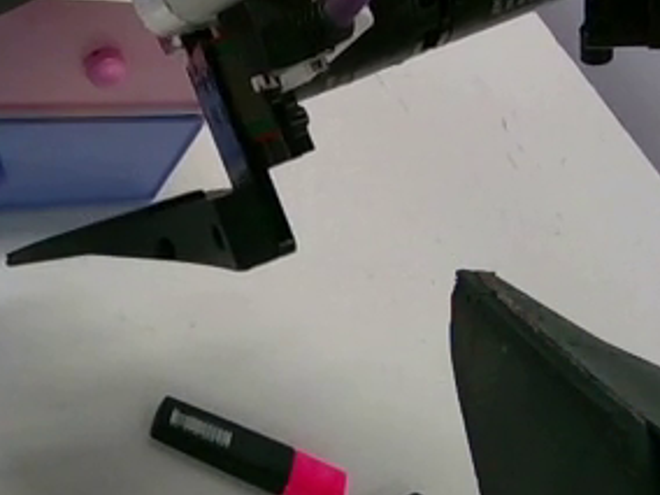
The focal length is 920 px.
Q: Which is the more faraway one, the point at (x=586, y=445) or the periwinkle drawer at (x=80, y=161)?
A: the periwinkle drawer at (x=80, y=161)
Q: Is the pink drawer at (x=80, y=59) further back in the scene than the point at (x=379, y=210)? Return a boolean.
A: false
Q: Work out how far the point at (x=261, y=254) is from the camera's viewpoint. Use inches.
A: 9.6 inches
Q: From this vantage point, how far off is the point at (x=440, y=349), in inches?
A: 23.6 inches
